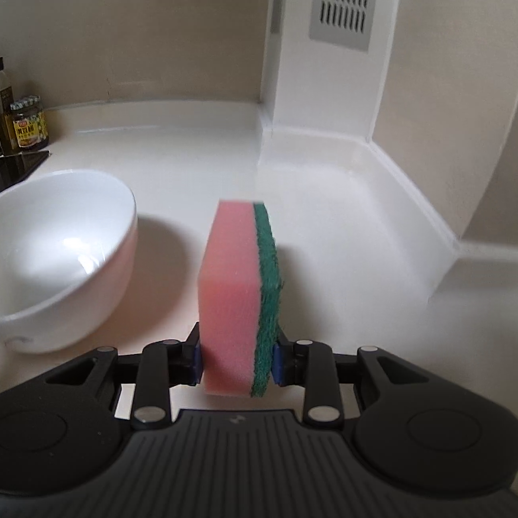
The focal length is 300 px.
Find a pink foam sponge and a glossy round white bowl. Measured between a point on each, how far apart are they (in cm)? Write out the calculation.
Pink foam sponge: pixel (231, 294), depth: about 10.6 cm
Glossy round white bowl: pixel (41, 254), depth: about 22.2 cm
Difference across the image: about 17.1 cm
Depth difference = 22.2 - 10.6 = 11.6 cm
Straight-line distance = sqrt(difference across the image^2 + depth difference^2) = sqrt(17.1^2 + 11.6^2) = 20.7 cm
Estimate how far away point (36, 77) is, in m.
0.396
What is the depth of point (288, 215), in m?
0.312
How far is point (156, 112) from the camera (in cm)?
47.0
